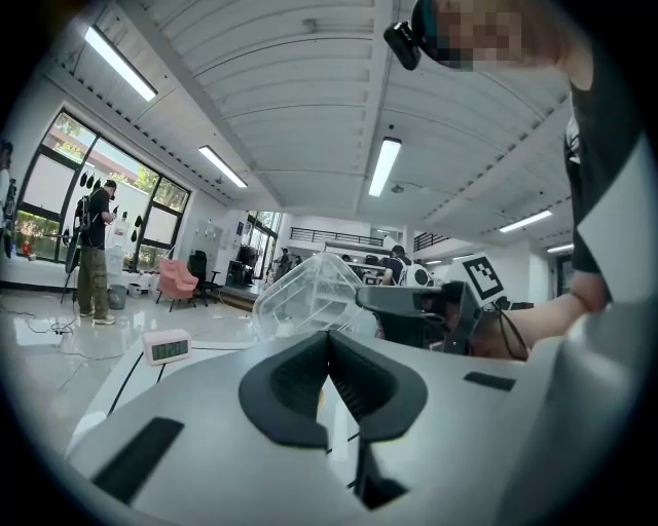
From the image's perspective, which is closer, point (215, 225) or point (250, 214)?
point (215, 225)

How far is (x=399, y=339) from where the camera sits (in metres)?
0.176

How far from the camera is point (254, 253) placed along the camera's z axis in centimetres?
488.3

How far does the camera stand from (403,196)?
2925mm

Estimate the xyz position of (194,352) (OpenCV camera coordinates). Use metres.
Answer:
(-0.423, 0.302, 0.358)

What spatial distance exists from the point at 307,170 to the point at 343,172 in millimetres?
660

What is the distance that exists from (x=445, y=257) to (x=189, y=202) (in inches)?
312.20

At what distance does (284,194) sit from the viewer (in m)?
3.657

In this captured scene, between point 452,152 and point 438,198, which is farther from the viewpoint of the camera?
point 438,198

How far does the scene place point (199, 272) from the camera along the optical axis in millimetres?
2913

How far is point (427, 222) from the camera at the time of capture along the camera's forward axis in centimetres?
358.1

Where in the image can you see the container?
(309, 293)

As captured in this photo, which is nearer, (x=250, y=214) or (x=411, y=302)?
(x=411, y=302)

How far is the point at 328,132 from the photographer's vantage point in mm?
1712

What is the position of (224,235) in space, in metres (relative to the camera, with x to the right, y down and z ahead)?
(-3.152, -0.707, 4.231)

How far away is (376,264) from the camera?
11.021 feet

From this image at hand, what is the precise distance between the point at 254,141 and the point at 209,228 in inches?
100.10

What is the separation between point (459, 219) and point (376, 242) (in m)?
2.558
